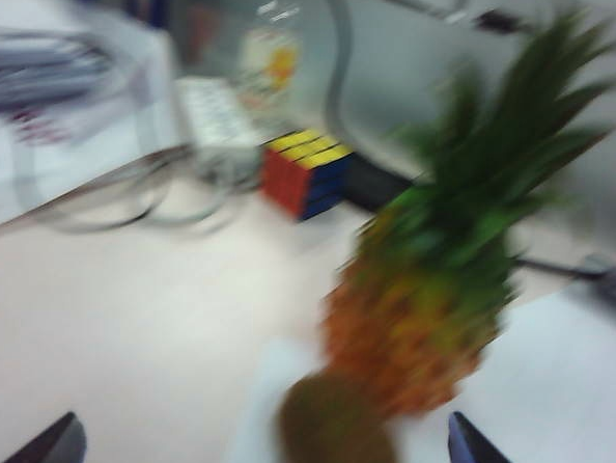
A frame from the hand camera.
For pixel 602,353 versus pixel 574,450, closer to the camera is pixel 574,450.
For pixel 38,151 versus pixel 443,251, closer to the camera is pixel 443,251.
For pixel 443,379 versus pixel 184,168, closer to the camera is pixel 443,379.
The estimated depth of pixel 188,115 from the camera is 0.49 m.
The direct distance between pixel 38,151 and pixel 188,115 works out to 0.14 m.
